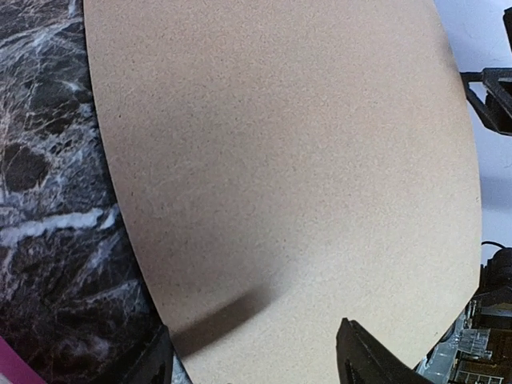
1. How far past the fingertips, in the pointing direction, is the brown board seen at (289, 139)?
about 6.0 cm
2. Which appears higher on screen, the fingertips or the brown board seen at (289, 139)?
the brown board seen at (289, 139)
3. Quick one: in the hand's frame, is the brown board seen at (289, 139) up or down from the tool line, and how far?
up 5.9 cm
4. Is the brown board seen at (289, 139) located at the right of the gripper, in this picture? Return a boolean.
true
